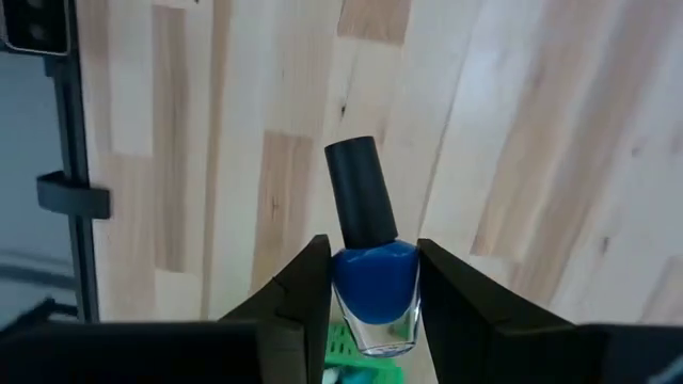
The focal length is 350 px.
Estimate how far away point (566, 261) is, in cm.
28.3
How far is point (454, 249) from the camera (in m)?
0.284
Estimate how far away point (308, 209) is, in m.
0.280
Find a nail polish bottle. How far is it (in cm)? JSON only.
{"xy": [376, 273], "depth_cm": 8.7}
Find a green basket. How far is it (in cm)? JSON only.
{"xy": [343, 355], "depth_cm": 27.3}
